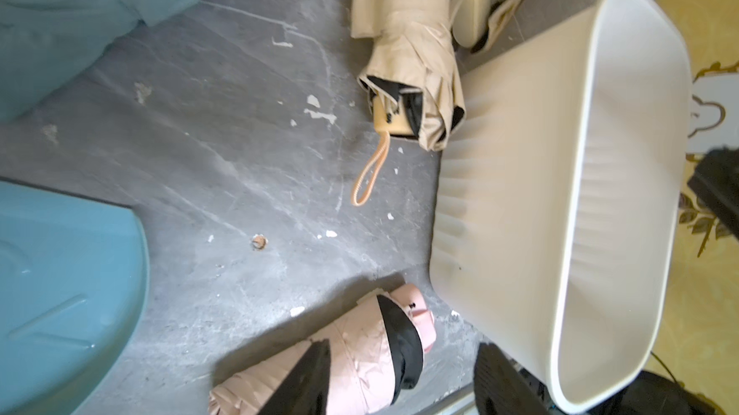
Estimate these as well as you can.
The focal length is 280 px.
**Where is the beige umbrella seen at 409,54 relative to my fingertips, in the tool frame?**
0.7 centimetres right, 8.4 centimetres up, 14.2 centimetres forward

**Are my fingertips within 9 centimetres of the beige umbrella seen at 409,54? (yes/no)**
No

